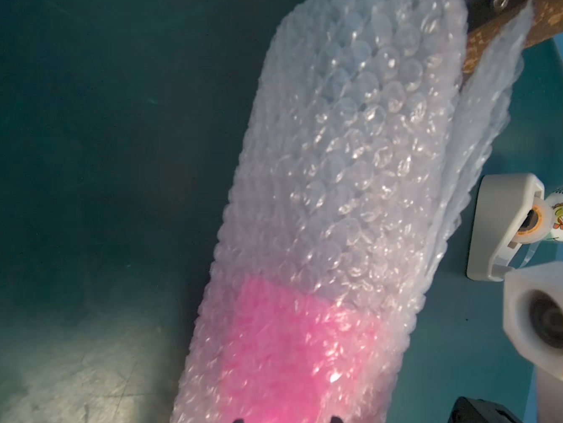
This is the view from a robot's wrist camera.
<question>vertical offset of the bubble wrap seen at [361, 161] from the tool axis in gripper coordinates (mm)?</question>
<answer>up 69 millimeters</answer>
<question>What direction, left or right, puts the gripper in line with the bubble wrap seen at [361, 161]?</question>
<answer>right</answer>
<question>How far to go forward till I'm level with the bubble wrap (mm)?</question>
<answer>36 millimeters</answer>
